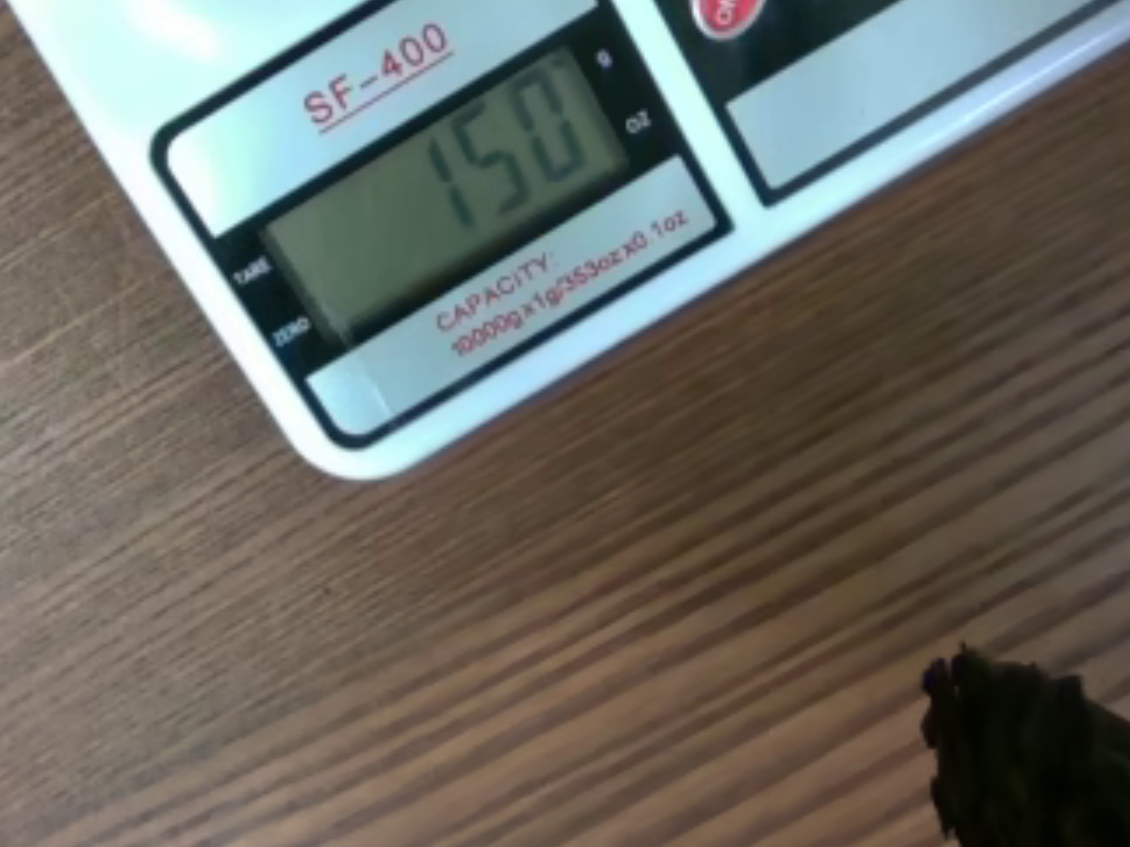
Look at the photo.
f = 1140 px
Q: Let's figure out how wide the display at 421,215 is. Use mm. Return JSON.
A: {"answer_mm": 20}
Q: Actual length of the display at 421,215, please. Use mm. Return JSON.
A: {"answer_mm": 51}
